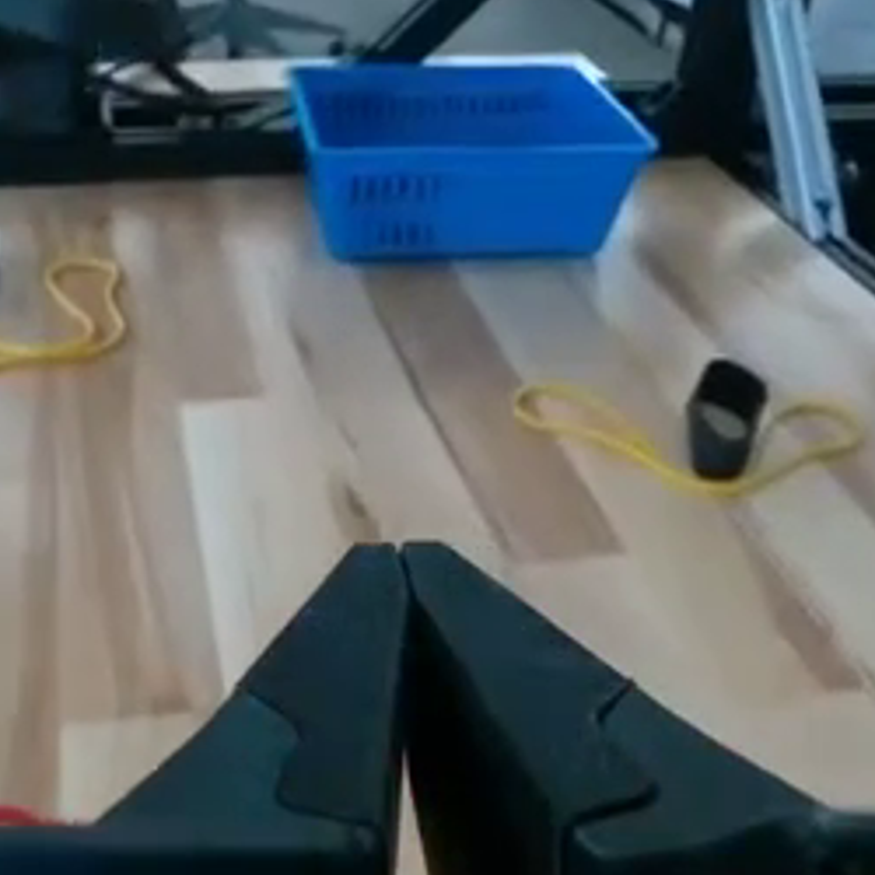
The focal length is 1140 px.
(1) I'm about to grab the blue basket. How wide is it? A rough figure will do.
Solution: 15 centimeters
